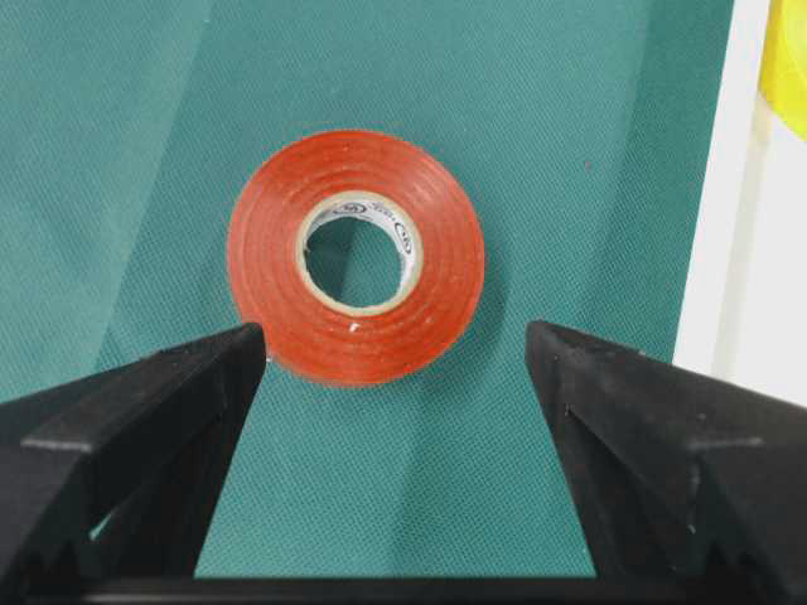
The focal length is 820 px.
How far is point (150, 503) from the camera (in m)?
0.123
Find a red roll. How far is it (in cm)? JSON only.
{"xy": [373, 177], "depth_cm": 23.7}
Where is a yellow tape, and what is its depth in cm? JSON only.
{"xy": [783, 81], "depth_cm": 27.6}
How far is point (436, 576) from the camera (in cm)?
23.8
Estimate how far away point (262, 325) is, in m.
0.223
